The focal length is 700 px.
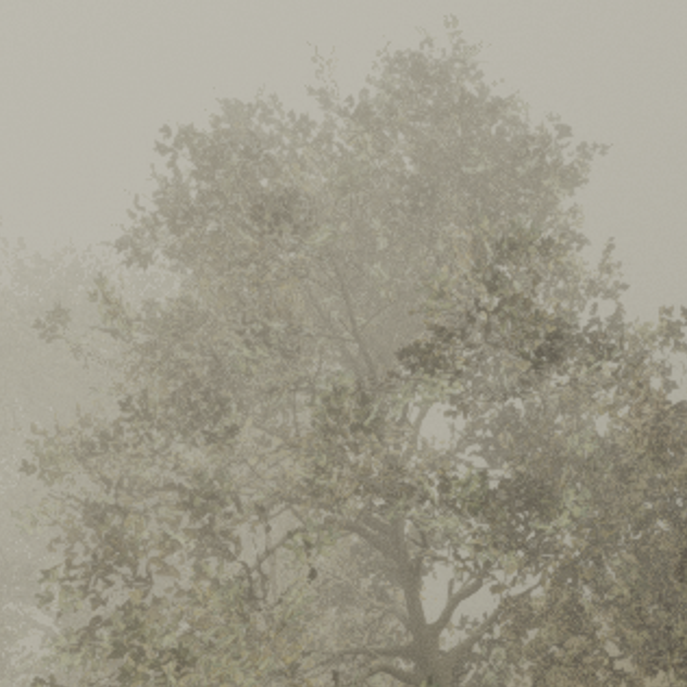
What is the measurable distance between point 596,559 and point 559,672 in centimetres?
190

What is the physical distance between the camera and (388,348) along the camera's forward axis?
12.4 m

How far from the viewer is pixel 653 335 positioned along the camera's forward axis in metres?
9.78

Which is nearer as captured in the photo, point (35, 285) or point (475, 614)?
point (35, 285)

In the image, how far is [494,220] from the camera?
10.5 metres

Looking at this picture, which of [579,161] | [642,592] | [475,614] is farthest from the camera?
[475,614]

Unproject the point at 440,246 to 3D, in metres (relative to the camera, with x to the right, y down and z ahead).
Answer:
(1.62, -1.57, 10.93)

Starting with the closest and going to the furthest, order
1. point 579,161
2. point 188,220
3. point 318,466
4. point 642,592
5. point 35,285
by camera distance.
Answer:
1. point 318,466
2. point 188,220
3. point 642,592
4. point 579,161
5. point 35,285

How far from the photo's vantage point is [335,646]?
14.3 metres

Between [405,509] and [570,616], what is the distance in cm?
332

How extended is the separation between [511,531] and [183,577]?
1526cm

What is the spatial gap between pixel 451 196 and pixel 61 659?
8.43 meters

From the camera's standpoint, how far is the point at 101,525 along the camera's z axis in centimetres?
907

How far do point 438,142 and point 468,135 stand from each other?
0.62 metres

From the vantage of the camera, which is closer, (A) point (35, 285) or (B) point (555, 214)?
(B) point (555, 214)

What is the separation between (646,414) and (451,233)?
4320 mm

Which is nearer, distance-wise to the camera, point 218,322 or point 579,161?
point 218,322

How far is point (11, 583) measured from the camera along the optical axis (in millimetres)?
18473

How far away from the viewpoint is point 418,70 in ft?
34.9

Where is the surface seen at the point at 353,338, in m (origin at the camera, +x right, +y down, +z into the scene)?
(0.28, -0.13, 11.91)

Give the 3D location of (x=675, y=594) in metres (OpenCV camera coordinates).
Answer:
(5.69, 4.27, 11.14)

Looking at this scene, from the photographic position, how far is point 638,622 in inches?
412

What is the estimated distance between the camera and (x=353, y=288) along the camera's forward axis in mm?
12528
